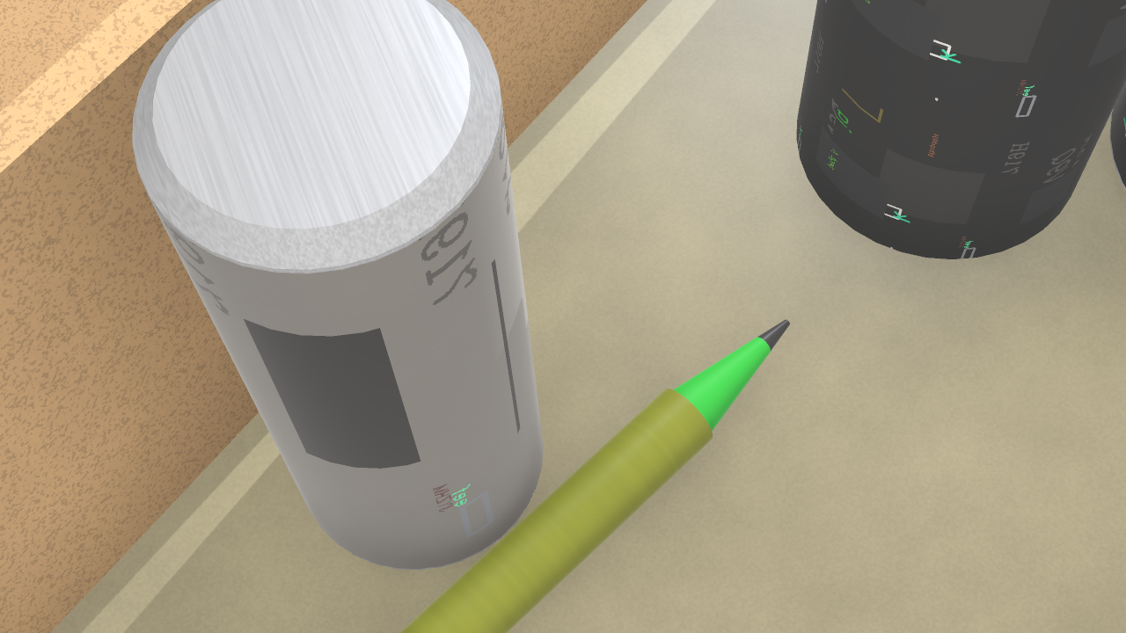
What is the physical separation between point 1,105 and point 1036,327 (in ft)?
0.836

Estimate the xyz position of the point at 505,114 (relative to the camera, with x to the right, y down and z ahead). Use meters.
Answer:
(-0.014, -0.048, 0.360)

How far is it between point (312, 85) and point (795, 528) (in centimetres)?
15.7

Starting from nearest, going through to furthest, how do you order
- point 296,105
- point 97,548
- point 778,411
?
point 296,105 < point 97,548 < point 778,411

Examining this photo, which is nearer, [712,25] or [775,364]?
[775,364]

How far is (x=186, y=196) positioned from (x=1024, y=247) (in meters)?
0.214

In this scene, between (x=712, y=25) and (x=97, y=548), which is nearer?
(x=97, y=548)

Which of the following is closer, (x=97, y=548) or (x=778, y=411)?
(x=97, y=548)

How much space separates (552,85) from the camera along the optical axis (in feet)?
1.221

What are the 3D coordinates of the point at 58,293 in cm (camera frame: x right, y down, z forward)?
(-8.5, -0.4, 25.6)

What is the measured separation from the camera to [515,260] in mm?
248

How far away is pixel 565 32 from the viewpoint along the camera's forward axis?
36.2 centimetres

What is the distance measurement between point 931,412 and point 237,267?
179 millimetres

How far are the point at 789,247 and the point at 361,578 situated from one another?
4.87 inches

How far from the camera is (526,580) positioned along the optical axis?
0.306m

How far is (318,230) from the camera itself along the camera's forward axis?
0.672ft

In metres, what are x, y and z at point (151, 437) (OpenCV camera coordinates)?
(-0.083, 0.024, 0.308)

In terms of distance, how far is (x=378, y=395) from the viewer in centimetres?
24.3

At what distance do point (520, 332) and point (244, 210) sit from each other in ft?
0.237

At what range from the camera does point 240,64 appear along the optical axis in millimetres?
218

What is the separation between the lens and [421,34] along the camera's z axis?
0.720 feet

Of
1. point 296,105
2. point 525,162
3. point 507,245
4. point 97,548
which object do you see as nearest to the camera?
point 296,105

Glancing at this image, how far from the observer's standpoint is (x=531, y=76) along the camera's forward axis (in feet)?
1.182
